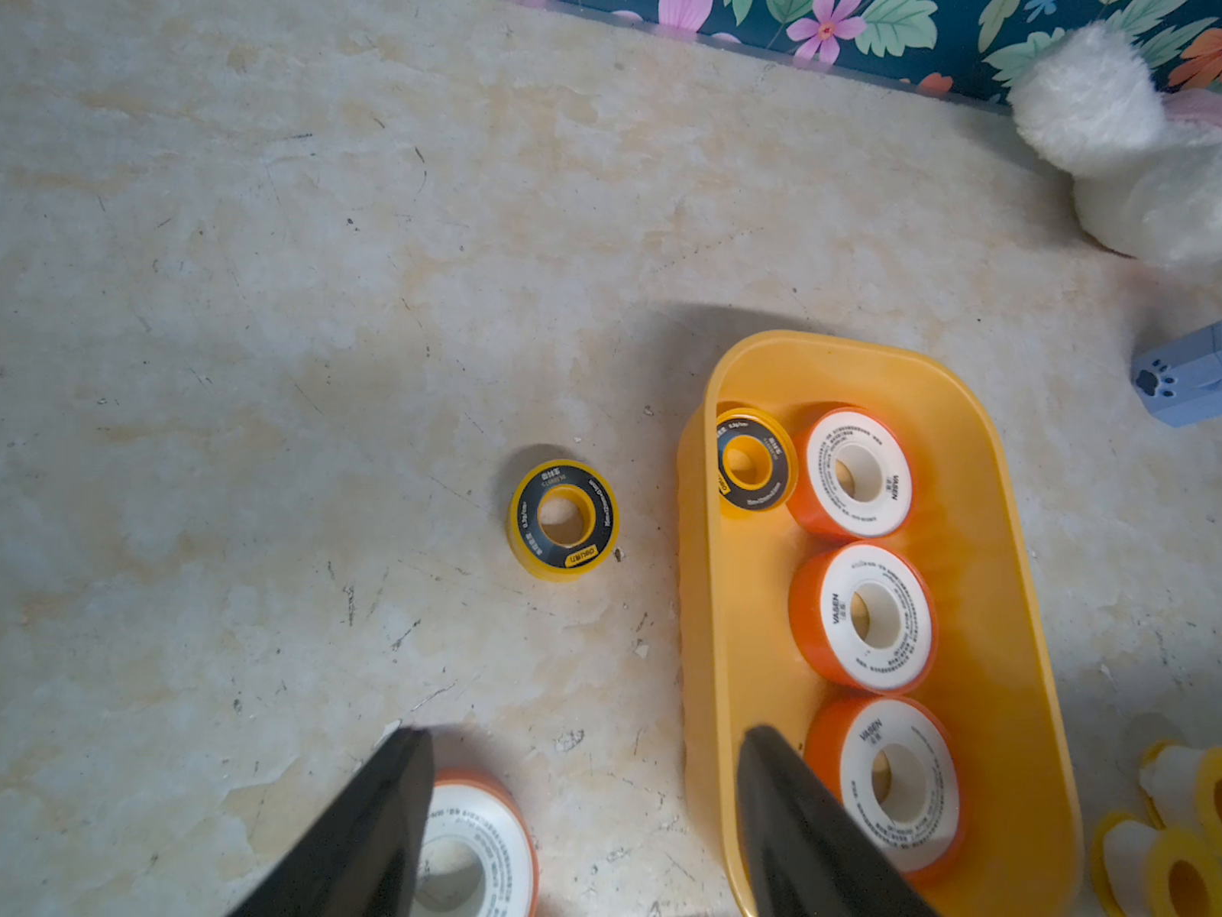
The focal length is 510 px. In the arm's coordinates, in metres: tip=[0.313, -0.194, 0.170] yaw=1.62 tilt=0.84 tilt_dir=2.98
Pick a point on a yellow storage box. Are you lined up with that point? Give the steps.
Yellow storage box: pixel (995, 604)
Spot straight below the gripper: (519, 694)
Offset right in the picture ~ 0.222 m
Offset up in the picture ~ 0.038 m
Picture right, in the arm's axes = (cos(yaw), sin(yaw)) = (cos(1.62), sin(1.62)) = (-0.049, 0.999)
Picture up, in the arm's axes = (-sin(yaw), cos(yaw)) = (-0.999, -0.049)
Move = offset right * picture right + offset up * picture up = 0.222 * (-0.049, 0.999) + 0.038 * (-0.999, -0.049) = (-0.049, 0.220) m
Target = tip + move = (0.313, -0.194) + (-0.049, 0.220) = (0.264, 0.026) m
Distance to move = sqrt((-0.049)**2 + 0.220**2) = 0.225 m
Lined up (within 0.02 m)? 0.225 >= 0.02, so no
